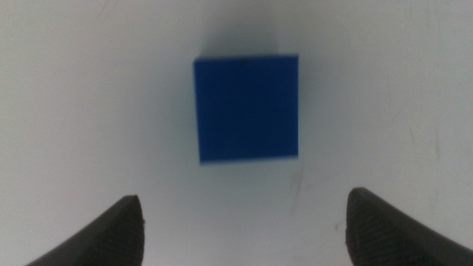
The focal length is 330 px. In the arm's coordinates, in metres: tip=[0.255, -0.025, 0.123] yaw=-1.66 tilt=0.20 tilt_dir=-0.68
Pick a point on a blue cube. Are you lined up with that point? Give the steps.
Blue cube: at (245, 85)
Spot straight below the gripper: (225, 150)
Offset right in the image ~ 0.007 m
Offset up in the image ~ 0.045 m
Image right, in the arm's axes = (cos(yaw), sin(yaw)) = (cos(-1.66), sin(-1.66)) = (-0.089, -0.996)
Image up, in the arm's axes = (-sin(yaw), cos(yaw)) = (0.996, -0.089)
Move = offset right * image right + offset up * image up = 0.007 * (-0.089, -0.996) + 0.045 * (0.996, -0.089) = (0.044, -0.011) m
Target = tip + move = (0.255, -0.025) + (0.044, -0.011) = (0.299, -0.036) m
Length of the move = sqrt(0.044**2 + (-0.011)**2) = 0.045 m
Lined up (within 0.02 m)? 0.045 >= 0.02, so no
